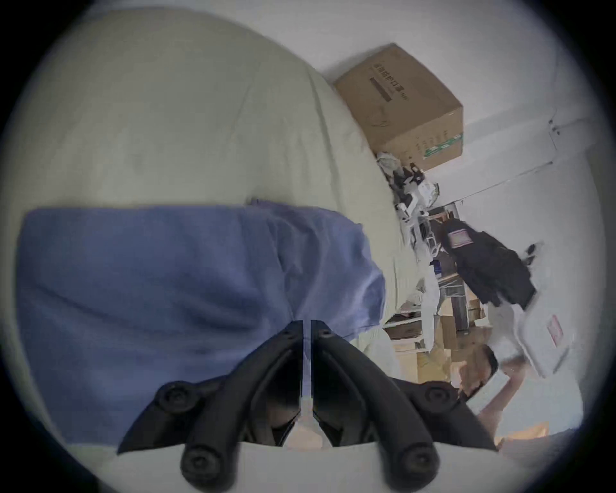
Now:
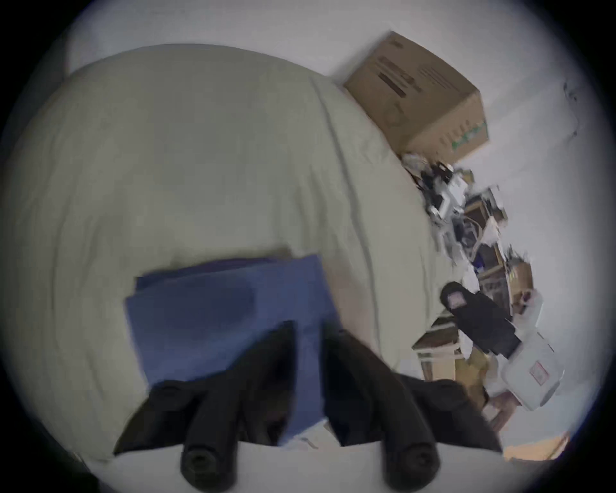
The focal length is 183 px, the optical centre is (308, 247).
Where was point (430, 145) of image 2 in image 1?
[405, 149]
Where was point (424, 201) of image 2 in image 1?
[394, 198]
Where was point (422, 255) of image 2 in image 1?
[391, 242]
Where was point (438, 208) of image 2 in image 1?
[406, 205]
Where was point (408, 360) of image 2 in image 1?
[383, 338]
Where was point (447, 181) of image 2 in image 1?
[417, 182]
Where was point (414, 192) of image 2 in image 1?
[386, 188]
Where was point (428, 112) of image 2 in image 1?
[410, 118]
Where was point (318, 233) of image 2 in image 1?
[302, 188]
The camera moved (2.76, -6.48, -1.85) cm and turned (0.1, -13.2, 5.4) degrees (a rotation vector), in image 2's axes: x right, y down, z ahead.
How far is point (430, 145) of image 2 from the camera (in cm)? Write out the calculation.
Match in image 1: (405, 149)
Lens distortion: too large to triangulate
Depth ≈ 61.8 cm
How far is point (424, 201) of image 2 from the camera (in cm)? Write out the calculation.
Match in image 1: (394, 198)
Lens distortion: too large to triangulate
Depth ≈ 63.2 cm
